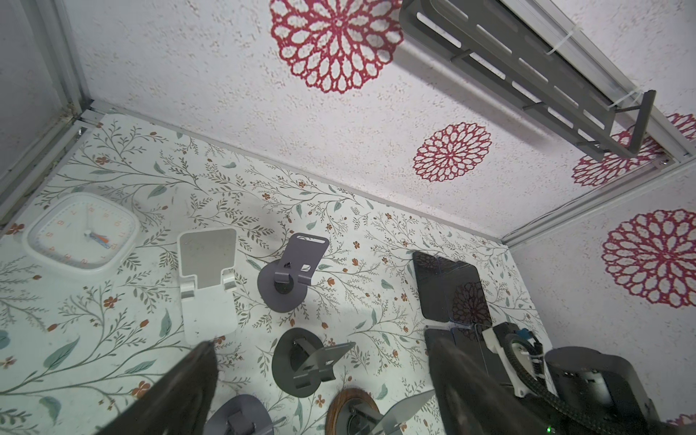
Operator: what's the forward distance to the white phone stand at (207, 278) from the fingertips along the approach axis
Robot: ~17.9 centimetres
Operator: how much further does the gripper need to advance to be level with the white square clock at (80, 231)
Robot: ~19.1 centimetres
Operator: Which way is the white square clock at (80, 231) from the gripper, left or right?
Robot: left
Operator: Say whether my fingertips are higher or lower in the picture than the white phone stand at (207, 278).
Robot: lower
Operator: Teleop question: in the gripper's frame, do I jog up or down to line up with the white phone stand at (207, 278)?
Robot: down
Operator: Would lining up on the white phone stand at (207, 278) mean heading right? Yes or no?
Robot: no
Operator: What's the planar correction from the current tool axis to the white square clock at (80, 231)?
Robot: left 30.2 centimetres; down 6.0 centimetres
